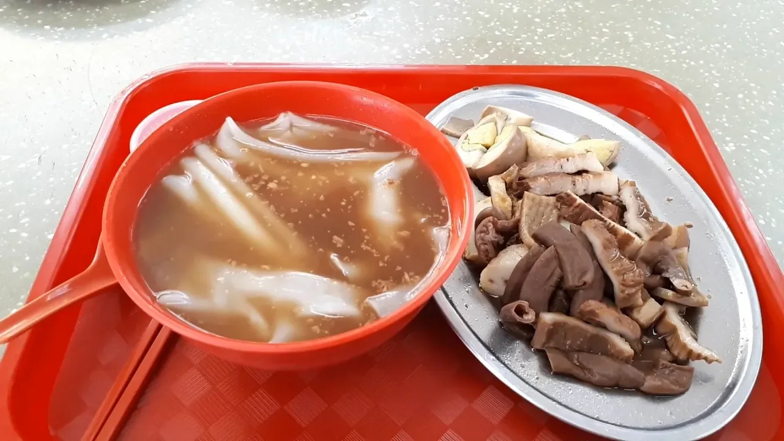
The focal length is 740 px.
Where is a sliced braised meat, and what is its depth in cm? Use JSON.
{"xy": [579, 337], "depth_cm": 36.7}
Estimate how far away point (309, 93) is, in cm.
38.5
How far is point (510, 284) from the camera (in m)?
0.385
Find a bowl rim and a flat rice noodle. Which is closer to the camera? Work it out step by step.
Bowl rim: at (309, 345), depth ≈ 28.6 cm
Flat rice noodle: at (289, 151), depth ≈ 38.7 cm
Depths: 28.6 < 38.7
Answer: bowl rim
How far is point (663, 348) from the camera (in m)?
0.380
